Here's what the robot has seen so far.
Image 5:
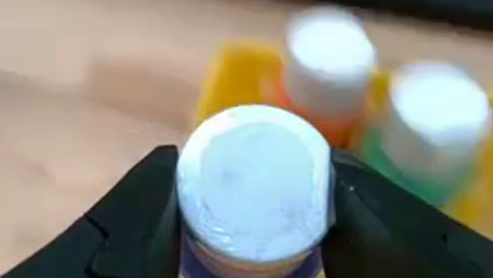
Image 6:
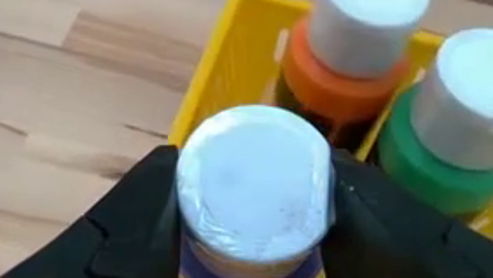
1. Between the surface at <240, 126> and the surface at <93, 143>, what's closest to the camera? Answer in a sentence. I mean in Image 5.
Measured from the camera, the closer of the surface at <240, 126> and the surface at <93, 143> is the surface at <240, 126>.
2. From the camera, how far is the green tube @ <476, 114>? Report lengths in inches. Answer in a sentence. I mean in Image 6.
Along the camera's viewing axis, the green tube @ <476, 114> is 4.9 in out.
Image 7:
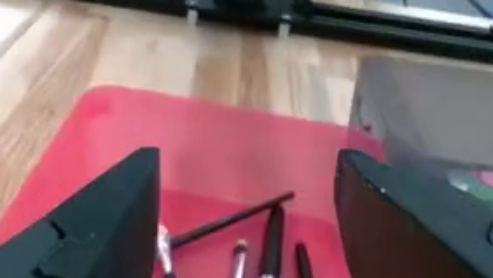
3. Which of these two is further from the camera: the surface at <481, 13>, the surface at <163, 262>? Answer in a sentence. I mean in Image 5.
Between the surface at <481, 13> and the surface at <163, 262>, the more distant from the lens is the surface at <481, 13>.
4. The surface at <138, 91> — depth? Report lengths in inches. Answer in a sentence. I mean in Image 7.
The image puts the surface at <138, 91> at a depth of 14.1 in.
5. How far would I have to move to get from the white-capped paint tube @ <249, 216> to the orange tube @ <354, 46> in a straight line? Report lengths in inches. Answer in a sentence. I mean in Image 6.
The straight-line distance between the white-capped paint tube @ <249, 216> and the orange tube @ <354, 46> is 2.8 in.
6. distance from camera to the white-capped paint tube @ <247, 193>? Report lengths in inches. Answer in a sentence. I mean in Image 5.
The white-capped paint tube @ <247, 193> sits 3.5 in from the camera.
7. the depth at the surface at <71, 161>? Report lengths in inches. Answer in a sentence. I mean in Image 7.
The surface at <71, 161> is at a depth of 13.1 in.
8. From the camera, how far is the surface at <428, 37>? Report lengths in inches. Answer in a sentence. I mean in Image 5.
The camera sees the surface at <428, 37> at a depth of 12.5 in.
